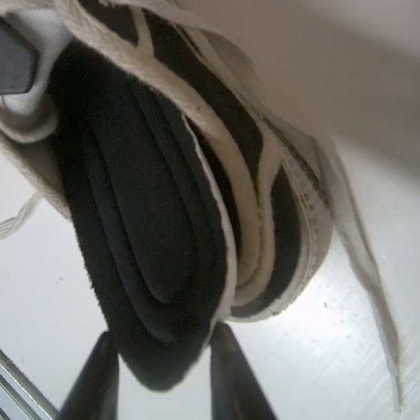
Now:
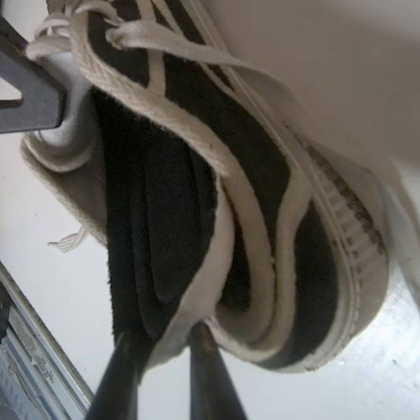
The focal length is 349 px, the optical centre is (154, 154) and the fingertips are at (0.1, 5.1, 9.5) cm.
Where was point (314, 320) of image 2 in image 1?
[283, 265]
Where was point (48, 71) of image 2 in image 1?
[17, 30]
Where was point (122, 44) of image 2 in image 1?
[109, 0]
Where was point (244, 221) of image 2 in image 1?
[232, 176]
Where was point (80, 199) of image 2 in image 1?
[44, 173]
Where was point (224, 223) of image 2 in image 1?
[211, 178]
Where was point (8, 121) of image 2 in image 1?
out of view
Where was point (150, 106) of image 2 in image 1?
[141, 66]
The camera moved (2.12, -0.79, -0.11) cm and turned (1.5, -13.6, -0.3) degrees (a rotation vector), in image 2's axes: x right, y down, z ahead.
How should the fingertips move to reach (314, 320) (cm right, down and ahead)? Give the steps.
Match in image 1: (283, 265)
Lens distortion: small
Corrected for the turn = (283, 265) rotated by (-1.5, 13.6, 0.3) degrees = (390, 291)
Shift in x = 390 - 314 = 76 px
Pixels from centre = 390 - 154 = 236 px
Depth = (focal length × move right - pixels from centre × move ahead) / shift = (349 × 2.12 - 236 × (-0.11)) / 76 = (739.88 - (-25.96)) / 76 = 765.84 / 76 = 10.1 cm
Right of the camera ≈ 4.6 cm
Down from the camera ≈ 4.5 cm
From the fingertips = (right, down, depth) - fingertips = (4.6, 4.5, 10.1) - (0.1, 5.1, 9.5) = (4.5, -0.6, 0.6) cm
If I closed now, would that point be between the fingertips? maybe
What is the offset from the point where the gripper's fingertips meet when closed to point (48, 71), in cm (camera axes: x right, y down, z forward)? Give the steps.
Match in image 1: (17, 30)
Lens distortion: small
Corrected for the turn = (17, 30) rotated by (-1.5, 13.6, 0.3) degrees = (107, 47)
Shift in x = 107 - 48 = 59 px
Pixels from centre = 107 - 154 = -47 px
Depth = (focal length × move right - pixels from centre × move ahead) / shift = (349 × 2.12 - (-47) × (-0.11)) / 59 = (739.88 - 5.17) / 59 = 734.71 / 59 = 12.5 cm
Right of the camera ≈ -3.8 cm
Down from the camera ≈ -2.8 cm
From the fingertips = (right, down, depth) - fingertips = (-3.8, -2.8, 12.5) - (0.1, 5.1, 9.5) = (-3.9, -7.9, 3.0) cm
If I closed now, would that point be between the fingertips? no
